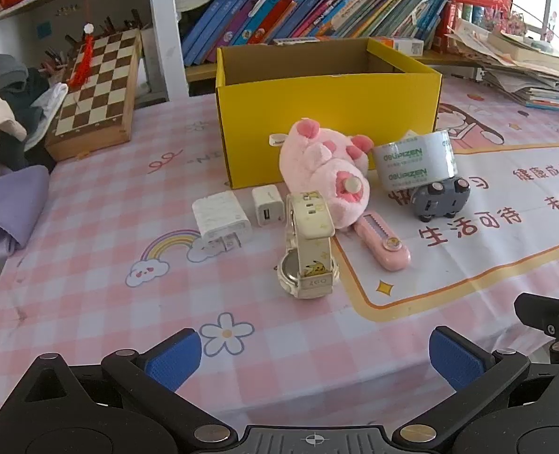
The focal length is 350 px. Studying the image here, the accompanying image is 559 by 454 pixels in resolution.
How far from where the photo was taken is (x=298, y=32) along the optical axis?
0.685 metres

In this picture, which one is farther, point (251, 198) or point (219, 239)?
point (251, 198)

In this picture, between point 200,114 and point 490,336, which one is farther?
point 200,114

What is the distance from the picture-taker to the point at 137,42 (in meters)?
0.581

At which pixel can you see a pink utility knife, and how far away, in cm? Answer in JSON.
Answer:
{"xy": [384, 241], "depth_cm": 28.3}

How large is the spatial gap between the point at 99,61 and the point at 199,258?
0.489 meters

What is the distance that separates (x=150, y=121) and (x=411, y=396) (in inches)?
22.28

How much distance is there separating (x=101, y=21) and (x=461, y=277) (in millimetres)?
970

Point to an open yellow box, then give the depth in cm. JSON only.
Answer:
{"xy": [329, 114], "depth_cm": 34.2}

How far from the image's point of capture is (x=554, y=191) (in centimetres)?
35.6

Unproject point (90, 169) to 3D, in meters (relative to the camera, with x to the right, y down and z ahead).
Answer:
(-0.282, -0.088, 0.465)

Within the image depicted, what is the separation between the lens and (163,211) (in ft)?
1.206

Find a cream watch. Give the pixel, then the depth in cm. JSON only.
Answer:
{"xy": [308, 245], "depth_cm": 21.8}

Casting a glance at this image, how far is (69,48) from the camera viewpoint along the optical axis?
0.679 meters

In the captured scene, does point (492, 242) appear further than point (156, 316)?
Yes

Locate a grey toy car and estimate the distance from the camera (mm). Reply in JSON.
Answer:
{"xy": [440, 199], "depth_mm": 307}

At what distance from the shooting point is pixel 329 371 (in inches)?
8.64

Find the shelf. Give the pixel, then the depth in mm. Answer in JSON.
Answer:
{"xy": [325, 10], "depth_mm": 658}

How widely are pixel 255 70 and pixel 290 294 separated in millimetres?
372

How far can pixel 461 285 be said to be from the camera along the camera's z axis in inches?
10.30

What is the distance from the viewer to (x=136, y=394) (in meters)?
0.071

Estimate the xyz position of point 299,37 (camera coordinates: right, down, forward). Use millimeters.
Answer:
(33, -407, 678)

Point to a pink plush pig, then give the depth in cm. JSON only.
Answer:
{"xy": [326, 166], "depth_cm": 29.6}
